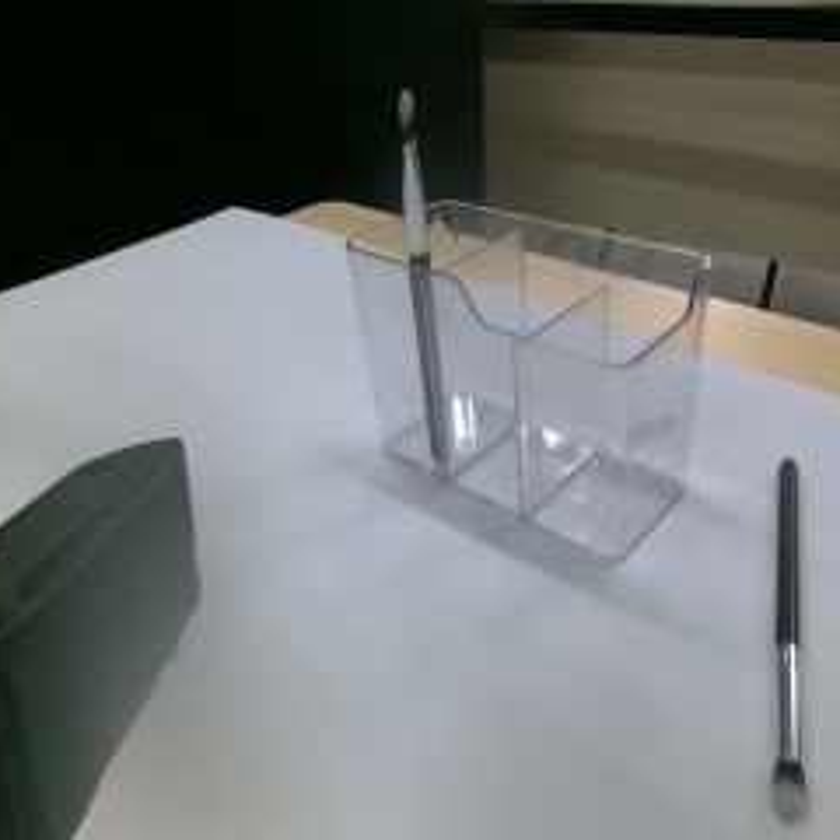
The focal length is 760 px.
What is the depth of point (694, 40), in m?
1.350
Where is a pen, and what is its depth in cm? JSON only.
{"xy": [789, 782], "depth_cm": 20.4}
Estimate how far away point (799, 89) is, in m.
1.282
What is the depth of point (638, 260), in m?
0.276
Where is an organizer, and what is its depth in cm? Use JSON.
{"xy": [526, 376], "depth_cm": 25.9}
